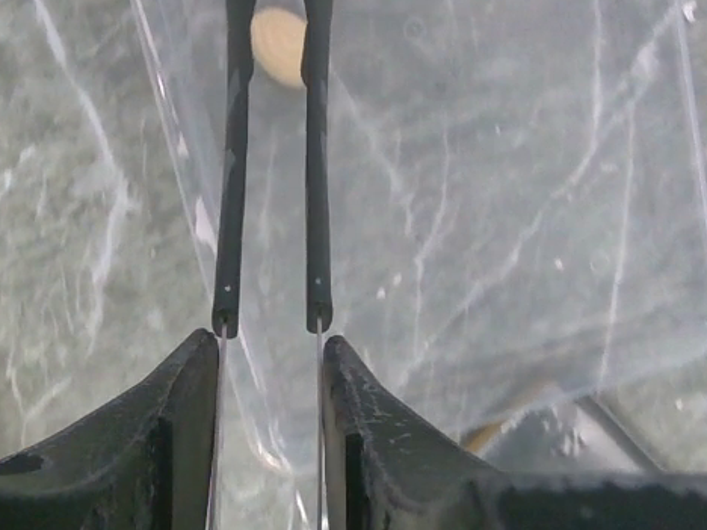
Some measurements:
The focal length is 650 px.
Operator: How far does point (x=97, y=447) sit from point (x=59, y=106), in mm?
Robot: 241 millimetres or so.
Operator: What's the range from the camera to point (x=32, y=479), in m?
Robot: Looks like 0.06 metres.
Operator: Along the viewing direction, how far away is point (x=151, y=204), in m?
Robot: That's 0.29 metres.
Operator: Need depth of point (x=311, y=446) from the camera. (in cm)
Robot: 32 centimetres.
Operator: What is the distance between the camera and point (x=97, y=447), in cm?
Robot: I'd estimate 8 centimetres.
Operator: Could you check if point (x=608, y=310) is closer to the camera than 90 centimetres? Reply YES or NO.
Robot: YES
